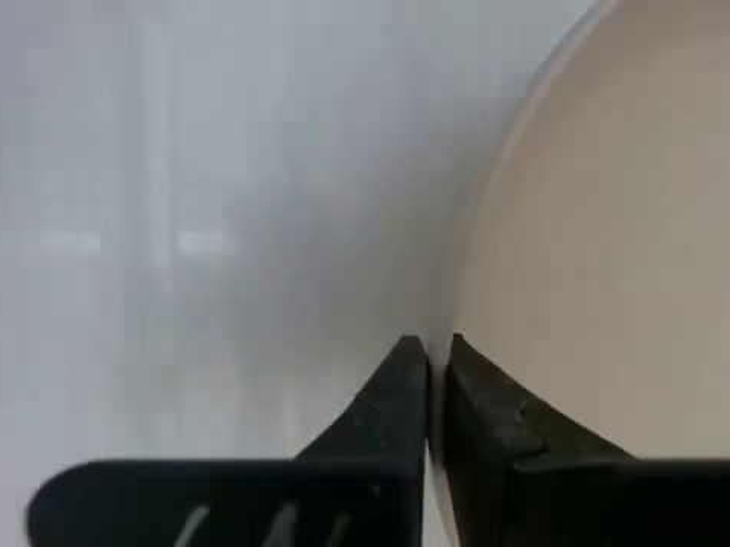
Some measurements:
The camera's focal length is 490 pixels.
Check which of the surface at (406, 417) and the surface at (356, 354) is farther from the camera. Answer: surface at (356, 354)
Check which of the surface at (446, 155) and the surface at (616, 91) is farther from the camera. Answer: surface at (446, 155)
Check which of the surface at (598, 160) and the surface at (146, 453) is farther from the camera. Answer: surface at (146, 453)
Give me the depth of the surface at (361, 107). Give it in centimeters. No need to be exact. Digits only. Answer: 16
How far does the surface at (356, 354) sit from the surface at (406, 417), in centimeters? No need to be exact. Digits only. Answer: 10
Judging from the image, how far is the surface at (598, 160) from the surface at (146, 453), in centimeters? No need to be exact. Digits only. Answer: 16
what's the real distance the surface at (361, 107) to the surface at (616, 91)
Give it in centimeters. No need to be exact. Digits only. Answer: 8
